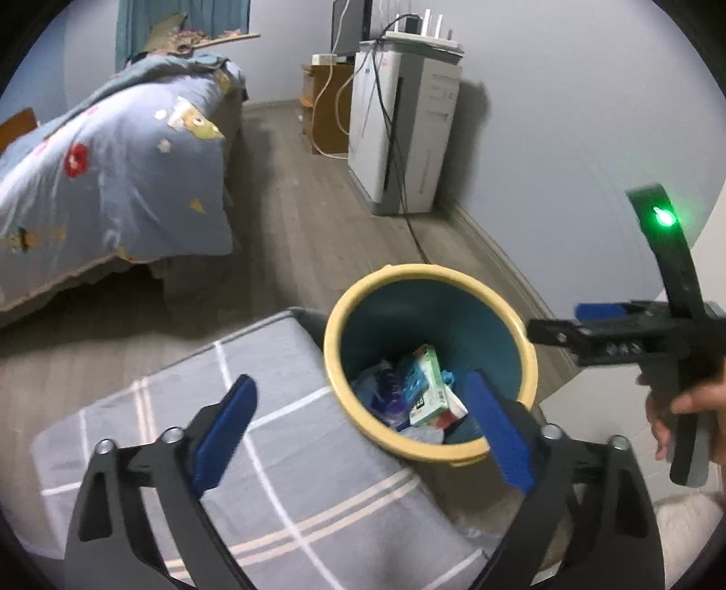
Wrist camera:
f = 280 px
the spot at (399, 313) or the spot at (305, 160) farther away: the spot at (305, 160)
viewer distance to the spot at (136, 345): 52.8 cm
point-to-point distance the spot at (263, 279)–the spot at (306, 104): 110.9 cm
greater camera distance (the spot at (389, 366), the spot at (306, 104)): the spot at (306, 104)
